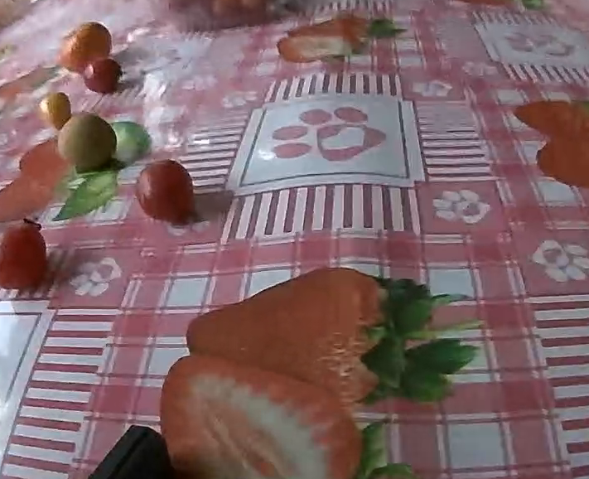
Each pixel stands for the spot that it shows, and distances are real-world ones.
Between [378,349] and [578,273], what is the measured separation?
70 mm

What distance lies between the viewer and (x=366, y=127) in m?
0.218

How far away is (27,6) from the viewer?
2.121 ft

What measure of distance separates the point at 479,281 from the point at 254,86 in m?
0.175

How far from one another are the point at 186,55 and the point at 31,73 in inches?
6.34

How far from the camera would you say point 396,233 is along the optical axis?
0.167 m

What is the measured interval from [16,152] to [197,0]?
170 millimetres

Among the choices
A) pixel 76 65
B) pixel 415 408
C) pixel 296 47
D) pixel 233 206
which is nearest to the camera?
pixel 415 408

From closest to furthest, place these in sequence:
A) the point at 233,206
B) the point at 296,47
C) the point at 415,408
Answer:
the point at 415,408 < the point at 233,206 < the point at 296,47

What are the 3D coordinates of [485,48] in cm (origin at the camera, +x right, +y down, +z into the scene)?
(11.2, -12.0, 28.2)

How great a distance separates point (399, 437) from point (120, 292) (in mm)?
103

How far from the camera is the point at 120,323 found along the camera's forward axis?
155mm

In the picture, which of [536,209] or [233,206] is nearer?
[536,209]

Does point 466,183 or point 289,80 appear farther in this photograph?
point 289,80

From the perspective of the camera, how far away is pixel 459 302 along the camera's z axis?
5.58 inches

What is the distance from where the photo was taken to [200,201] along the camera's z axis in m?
0.197

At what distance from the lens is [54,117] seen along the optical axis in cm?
26.9

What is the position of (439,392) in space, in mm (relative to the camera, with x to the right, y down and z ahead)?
(36, 39, 121)

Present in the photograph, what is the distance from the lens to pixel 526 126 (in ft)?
0.686

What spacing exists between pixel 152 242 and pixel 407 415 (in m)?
0.112

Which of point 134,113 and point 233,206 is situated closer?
point 233,206

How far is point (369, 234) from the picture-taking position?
0.546 ft

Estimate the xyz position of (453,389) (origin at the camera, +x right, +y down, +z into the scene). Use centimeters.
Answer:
(4.0, 3.8, 12.1)
